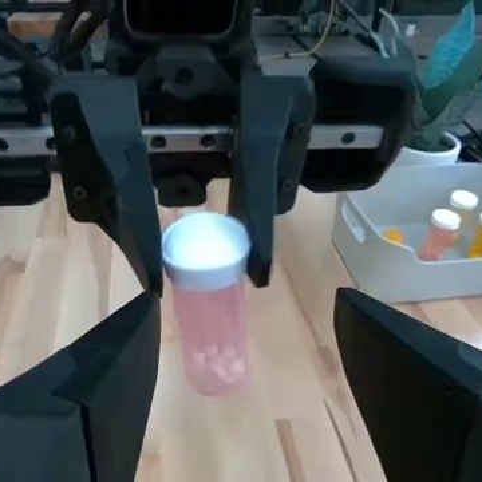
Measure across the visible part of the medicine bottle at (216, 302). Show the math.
True size: about 2.0 cm
Opposite edges: (173, 302), (244, 302)
Size in the image = 244 - 173 = 71 px
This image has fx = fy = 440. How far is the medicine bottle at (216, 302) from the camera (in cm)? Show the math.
Distance from the camera = focal length * true size / size in the image = 440 * 2.0 / 71 = 12.4 cm
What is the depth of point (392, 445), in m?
0.080
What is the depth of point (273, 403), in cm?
34.3
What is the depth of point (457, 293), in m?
0.430
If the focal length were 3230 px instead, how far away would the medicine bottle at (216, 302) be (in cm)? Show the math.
Distance from the camera = focal length * true size / size in the image = 3230 * 2.0 / 71 = 91.0 cm
